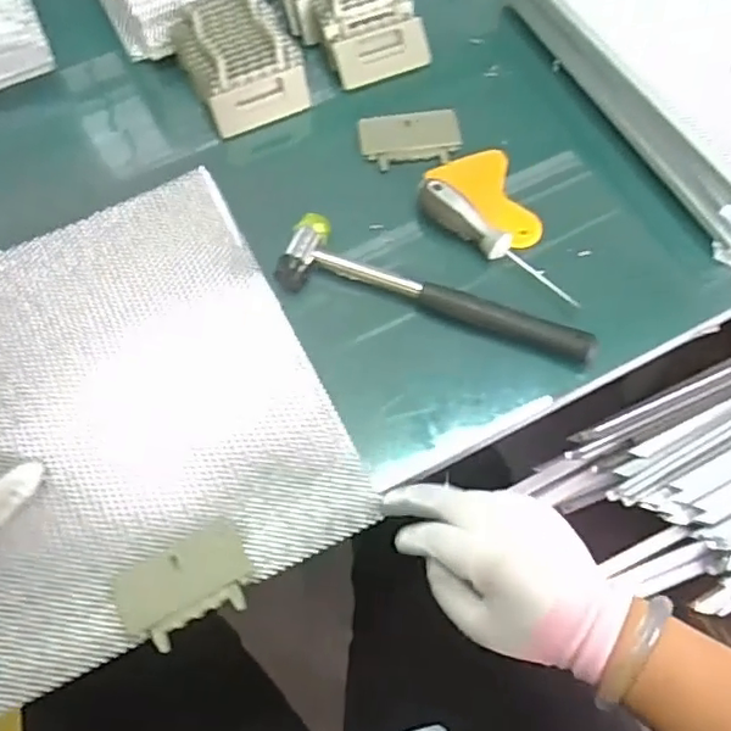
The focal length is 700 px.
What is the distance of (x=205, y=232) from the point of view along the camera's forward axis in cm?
56.7

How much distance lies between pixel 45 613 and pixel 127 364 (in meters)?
0.180

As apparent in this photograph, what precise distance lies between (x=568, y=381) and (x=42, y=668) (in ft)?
1.320

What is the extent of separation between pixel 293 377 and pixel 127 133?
3.073 ft

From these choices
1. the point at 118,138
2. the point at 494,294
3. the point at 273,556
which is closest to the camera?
the point at 273,556

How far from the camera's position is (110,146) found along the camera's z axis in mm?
1242

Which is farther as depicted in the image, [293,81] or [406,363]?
[293,81]

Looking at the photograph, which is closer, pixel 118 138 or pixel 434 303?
pixel 434 303

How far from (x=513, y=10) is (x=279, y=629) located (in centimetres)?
92.3

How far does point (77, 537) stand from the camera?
464 mm

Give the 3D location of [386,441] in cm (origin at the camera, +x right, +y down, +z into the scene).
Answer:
(1.5, 5.4, 49.5)

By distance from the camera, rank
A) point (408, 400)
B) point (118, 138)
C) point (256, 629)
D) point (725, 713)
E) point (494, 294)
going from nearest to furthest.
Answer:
point (725, 713)
point (408, 400)
point (494, 294)
point (256, 629)
point (118, 138)

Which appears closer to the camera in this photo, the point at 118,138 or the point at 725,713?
the point at 725,713

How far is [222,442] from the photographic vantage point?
0.492 meters

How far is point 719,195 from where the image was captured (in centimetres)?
53.0

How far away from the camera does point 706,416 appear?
64.5 cm

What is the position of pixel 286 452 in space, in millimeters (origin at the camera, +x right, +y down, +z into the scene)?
(-55, 61, 488)

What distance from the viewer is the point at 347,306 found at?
0.533 m

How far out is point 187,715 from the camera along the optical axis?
0.678 m

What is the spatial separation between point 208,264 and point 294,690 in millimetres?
643

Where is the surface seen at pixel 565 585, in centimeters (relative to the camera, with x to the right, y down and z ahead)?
(12.1, 13.3, 42.3)

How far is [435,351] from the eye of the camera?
0.518 m

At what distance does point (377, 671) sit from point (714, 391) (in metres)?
0.404
